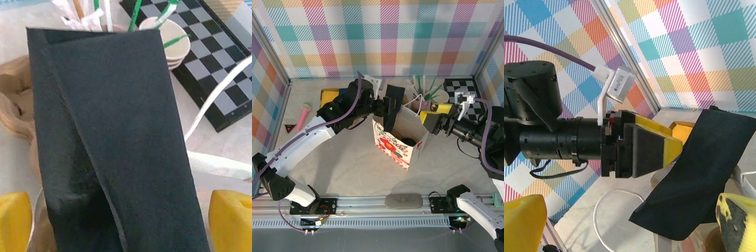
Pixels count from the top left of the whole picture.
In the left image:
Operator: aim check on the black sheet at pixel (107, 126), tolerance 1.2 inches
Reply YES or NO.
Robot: YES
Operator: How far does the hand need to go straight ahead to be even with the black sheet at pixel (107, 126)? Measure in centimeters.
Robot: 2.9 centimeters
